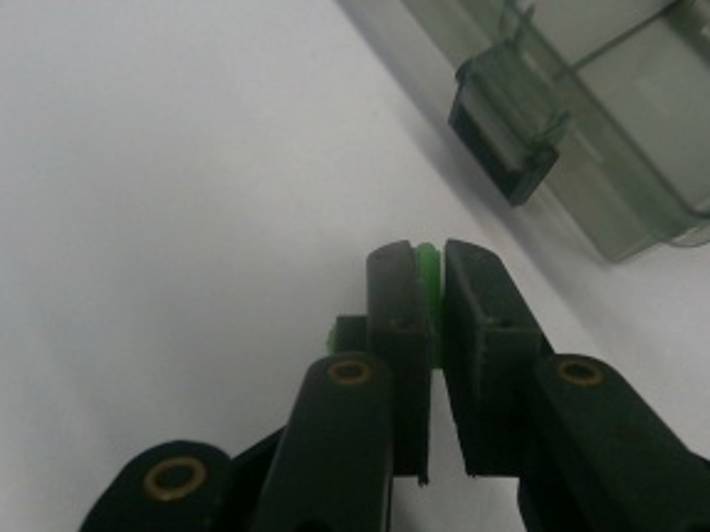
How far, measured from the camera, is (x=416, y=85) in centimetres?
13.9

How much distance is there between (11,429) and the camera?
0.13m

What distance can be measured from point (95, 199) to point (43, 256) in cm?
1.9

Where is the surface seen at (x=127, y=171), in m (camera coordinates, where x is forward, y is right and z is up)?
(0.143, -0.059, 0.025)

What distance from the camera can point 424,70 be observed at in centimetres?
14.0

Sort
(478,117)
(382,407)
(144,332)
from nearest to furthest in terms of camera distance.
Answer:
(382,407) < (478,117) < (144,332)

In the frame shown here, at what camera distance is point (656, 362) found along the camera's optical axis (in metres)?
0.12

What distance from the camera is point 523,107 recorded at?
0.10m

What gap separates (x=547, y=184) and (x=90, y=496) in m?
0.13

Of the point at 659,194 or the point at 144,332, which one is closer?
the point at 659,194

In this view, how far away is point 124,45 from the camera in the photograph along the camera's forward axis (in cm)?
15.1

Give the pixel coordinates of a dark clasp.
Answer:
(508, 124)

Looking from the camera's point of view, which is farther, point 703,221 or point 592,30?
point 592,30

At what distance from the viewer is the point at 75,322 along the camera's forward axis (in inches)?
5.33

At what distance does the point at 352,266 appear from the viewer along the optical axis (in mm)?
131

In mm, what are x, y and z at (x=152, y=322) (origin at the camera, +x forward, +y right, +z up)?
(133, -49, -14)

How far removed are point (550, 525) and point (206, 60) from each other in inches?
5.39

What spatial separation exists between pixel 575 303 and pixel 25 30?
0.17m
